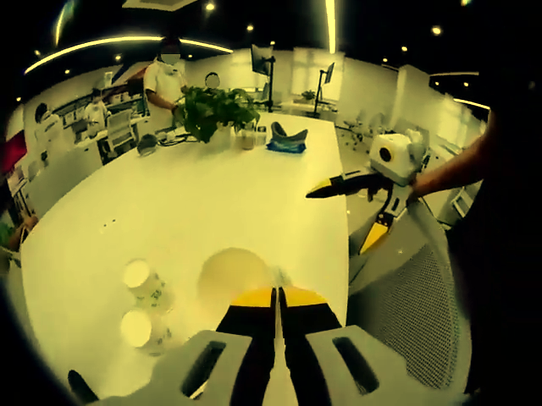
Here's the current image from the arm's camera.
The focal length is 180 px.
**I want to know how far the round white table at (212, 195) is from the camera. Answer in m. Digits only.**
0.49

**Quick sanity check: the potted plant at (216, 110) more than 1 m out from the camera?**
nope

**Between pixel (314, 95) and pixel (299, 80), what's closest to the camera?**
pixel (314, 95)

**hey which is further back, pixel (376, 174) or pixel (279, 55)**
pixel (279, 55)

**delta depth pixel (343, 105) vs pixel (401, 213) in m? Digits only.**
4.31

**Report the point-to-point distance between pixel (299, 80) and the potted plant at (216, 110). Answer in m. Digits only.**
5.16

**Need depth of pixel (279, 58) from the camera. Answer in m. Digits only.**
4.18

